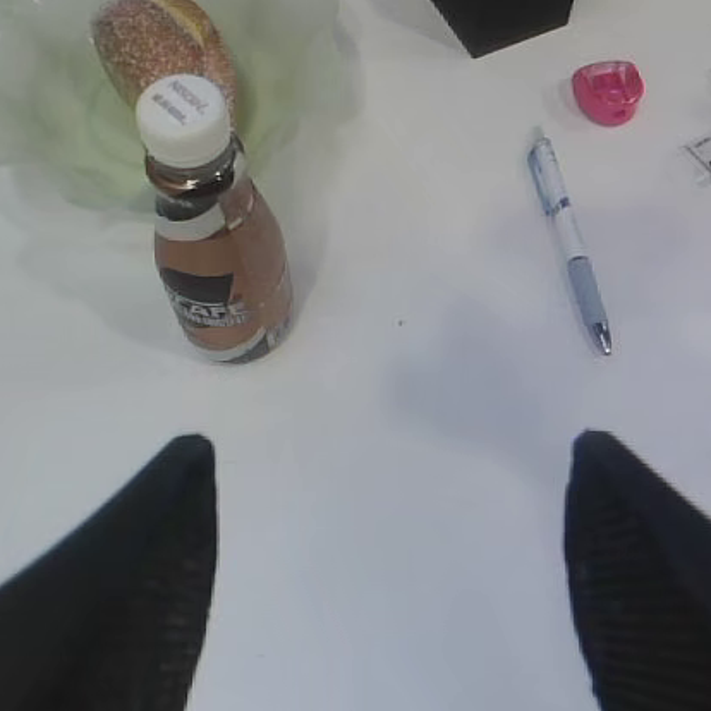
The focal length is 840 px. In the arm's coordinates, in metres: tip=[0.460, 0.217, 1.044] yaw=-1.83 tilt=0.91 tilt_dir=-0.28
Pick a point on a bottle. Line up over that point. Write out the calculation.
Bottle: pixel (220, 248)
Spot straight below the gripper: (363, 682)
Gap right in the image: about -0.062 m
Gap up in the image: about 0.149 m
Image right, in the arm's axes = (cos(yaw), sin(yaw)) = (cos(-1.83), sin(-1.83)) = (-0.256, -0.967)
Image up, in the arm's axes = (-sin(yaw), cos(yaw)) = (0.967, -0.256)
Move = gap right * image right + gap up * image up = -0.062 * (-0.256, -0.967) + 0.149 * (0.967, -0.256) = (0.160, 0.022) m
Goal = tip + move = (0.460, 0.217) + (0.160, 0.022) = (0.620, 0.239) m
Distance to move = sqrt(0.160^2 + 0.022^2) = 0.162 m
Lined up already (within 0.02 m)? 0.162 >= 0.02, so no
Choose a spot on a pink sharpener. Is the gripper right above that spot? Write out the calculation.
Pink sharpener: pixel (608, 88)
Spot straight below the gripper: (363, 682)
Gap right in the image: about 0.139 m
Gap up in the image: about 0.318 m
Image right, in the arm's axes = (cos(yaw), sin(yaw)) = (cos(-1.83), sin(-1.83)) = (-0.256, -0.967)
Image up, in the arm's axes = (-sin(yaw), cos(yaw)) = (0.967, -0.256)
Move = gap right * image right + gap up * image up = 0.139 * (-0.256, -0.967) + 0.318 * (0.967, -0.256) = (0.272, -0.216) m
Goal = tip + move = (0.460, 0.217) + (0.272, -0.216) = (0.732, 0.001) m
Distance to move = sqrt(0.272^2 + (-0.216)^2) = 0.347 m
Lined up (within 0.02 m)? 0.347 >= 0.02, so no
